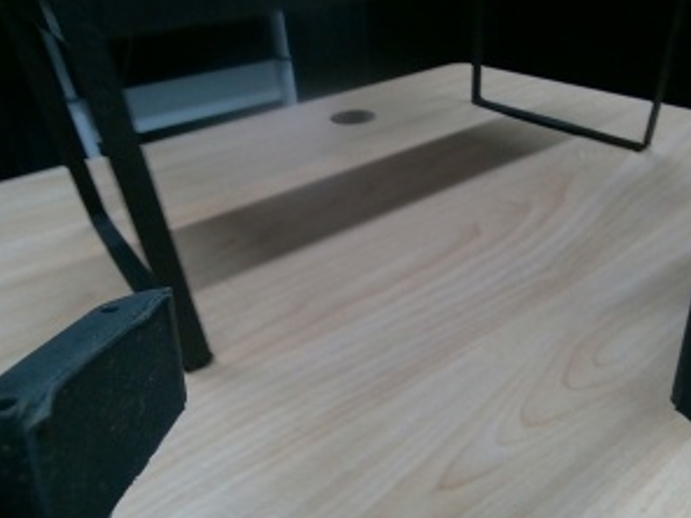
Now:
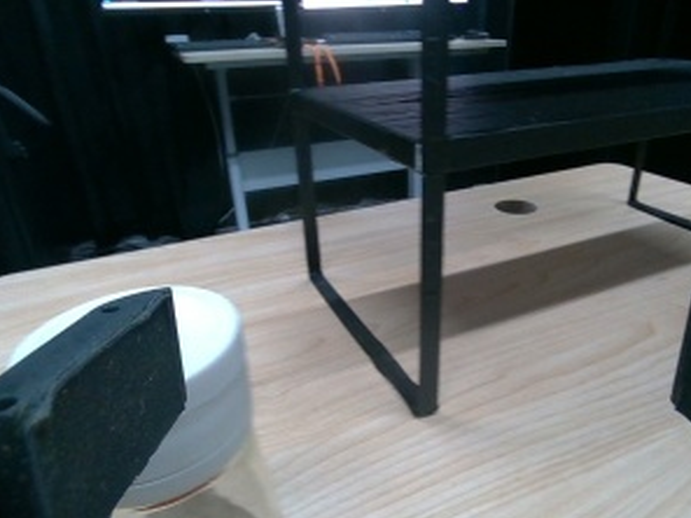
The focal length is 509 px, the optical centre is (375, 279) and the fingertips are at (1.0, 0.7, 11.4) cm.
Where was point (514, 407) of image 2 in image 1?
[309, 341]
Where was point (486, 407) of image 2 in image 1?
[275, 346]
